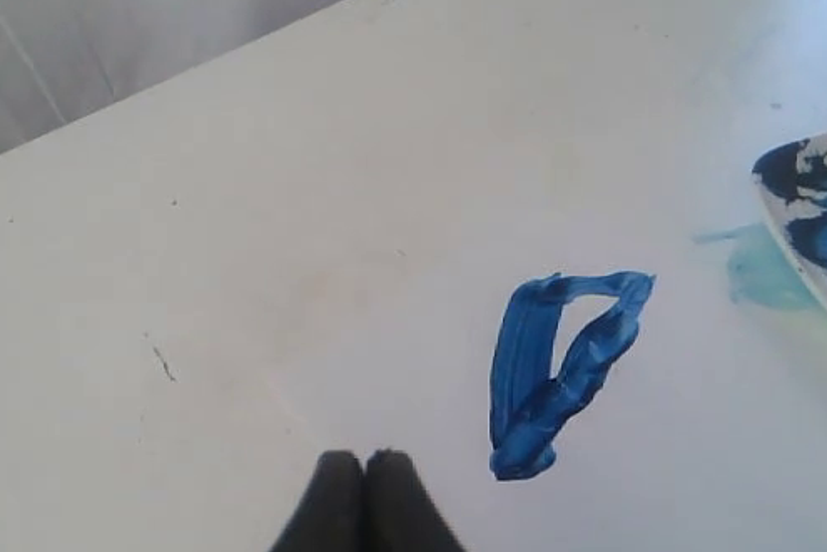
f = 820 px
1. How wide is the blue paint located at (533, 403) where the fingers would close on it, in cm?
5.3 cm
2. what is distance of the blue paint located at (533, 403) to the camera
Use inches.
15.3 in
